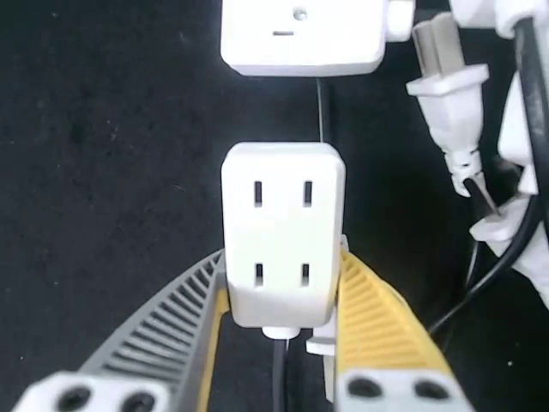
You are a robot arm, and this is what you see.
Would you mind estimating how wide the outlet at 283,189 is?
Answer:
31 millimeters.
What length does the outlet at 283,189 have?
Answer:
53 millimeters.
